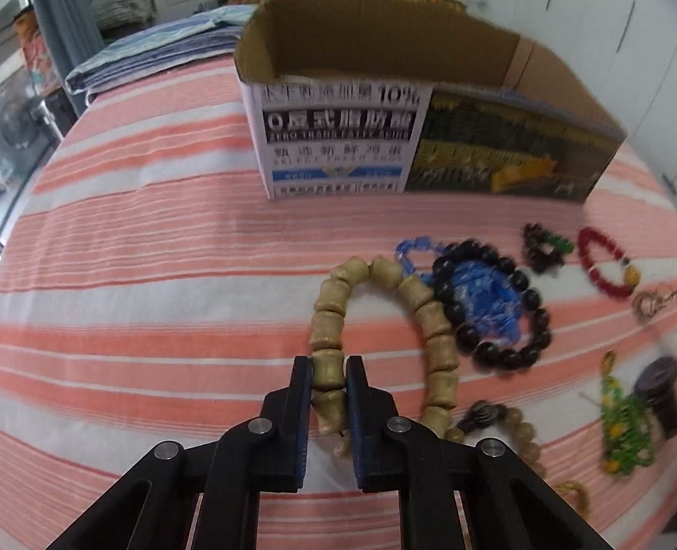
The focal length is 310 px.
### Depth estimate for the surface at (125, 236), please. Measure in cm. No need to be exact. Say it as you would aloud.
seventeen centimetres

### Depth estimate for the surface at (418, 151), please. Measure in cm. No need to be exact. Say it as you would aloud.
seventeen centimetres

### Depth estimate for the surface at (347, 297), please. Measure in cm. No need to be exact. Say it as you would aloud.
fifteen centimetres

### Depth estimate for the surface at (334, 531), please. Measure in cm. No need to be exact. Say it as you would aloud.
ten centimetres

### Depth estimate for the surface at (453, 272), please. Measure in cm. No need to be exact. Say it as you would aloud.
sixteen centimetres

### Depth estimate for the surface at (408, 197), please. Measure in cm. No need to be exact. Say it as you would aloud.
twenty centimetres

